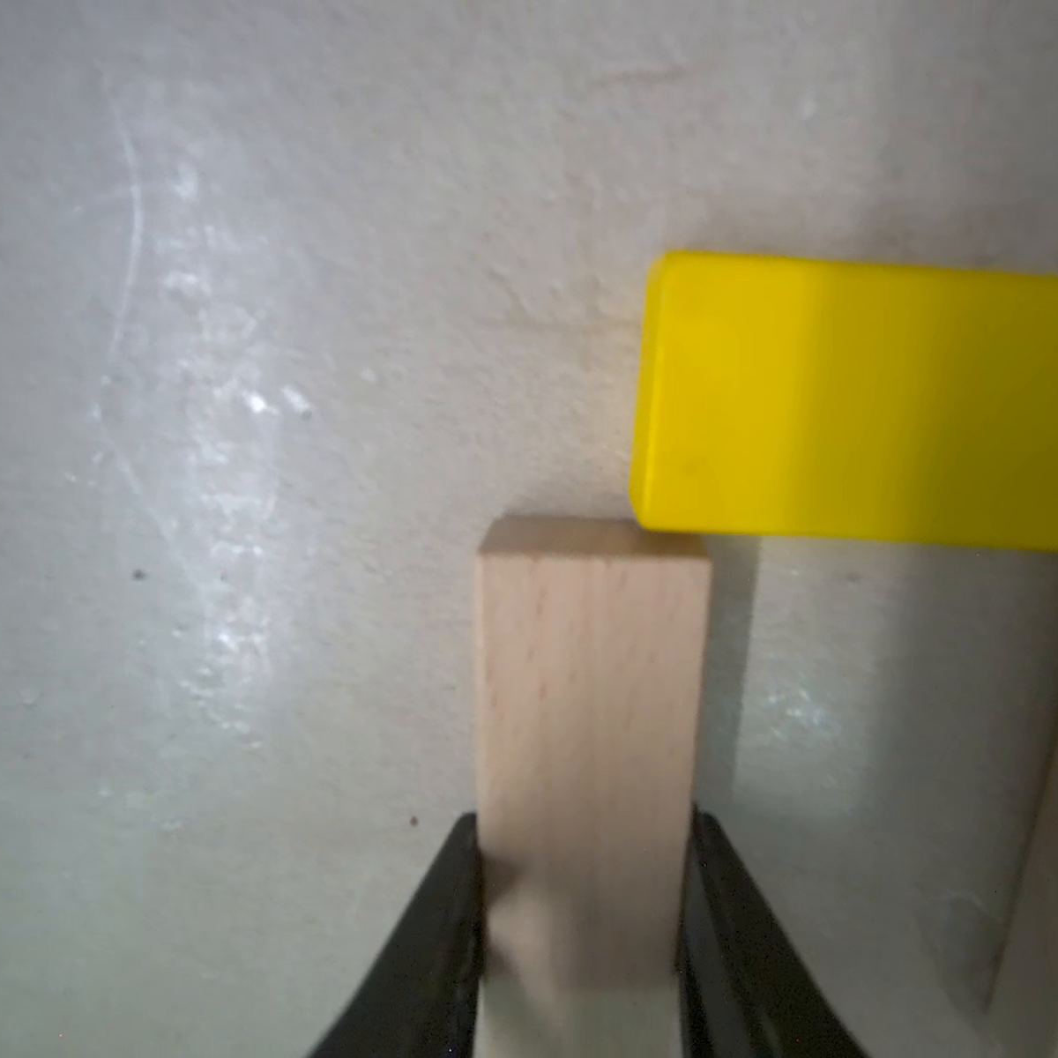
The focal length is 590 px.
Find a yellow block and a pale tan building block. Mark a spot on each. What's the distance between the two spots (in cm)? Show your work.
Yellow block: at (1031, 413), depth ≈ 7.0 cm
Pale tan building block: at (592, 680), depth ≈ 7.7 cm
Difference in the image plane ≈ 6.0 cm
Depth difference = 7.7 - 7.0 = 0.7 cm
Distance = √(difference in the image plane² + depth difference²) = √(6.0² + 0.7²) = 6.0 cm
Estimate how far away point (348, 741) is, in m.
0.095
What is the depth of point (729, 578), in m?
0.090
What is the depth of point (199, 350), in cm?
7.9
